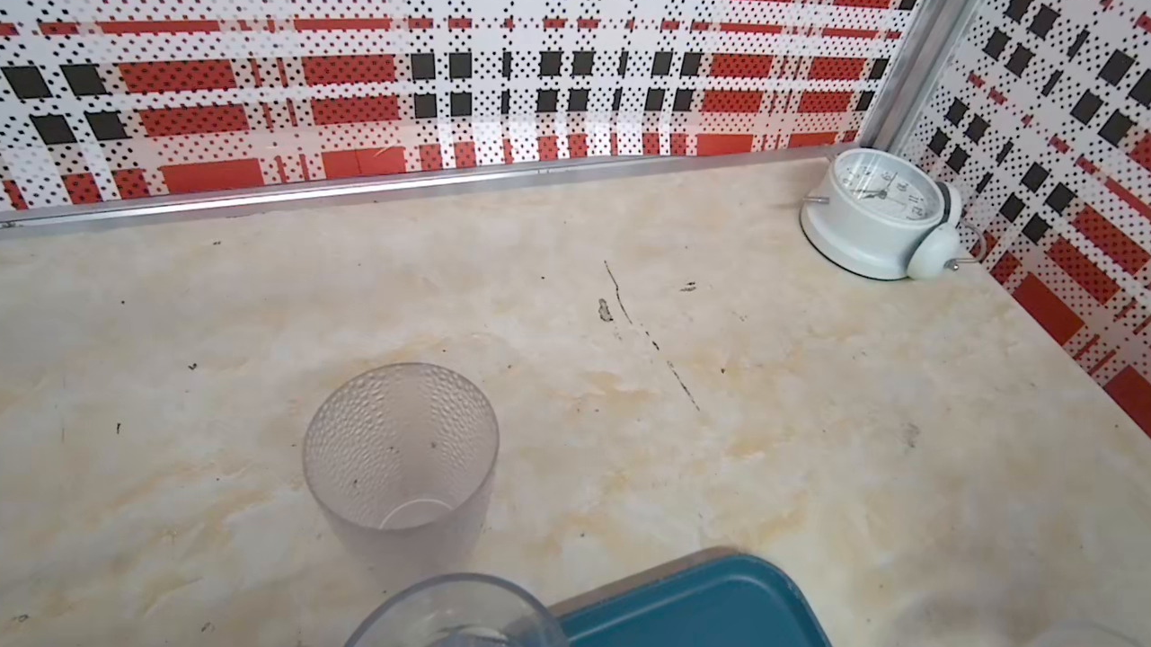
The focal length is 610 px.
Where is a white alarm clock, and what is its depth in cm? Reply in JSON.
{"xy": [879, 216], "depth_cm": 50.4}
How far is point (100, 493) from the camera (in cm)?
31.3
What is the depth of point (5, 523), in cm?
29.7
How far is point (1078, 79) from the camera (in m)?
0.54
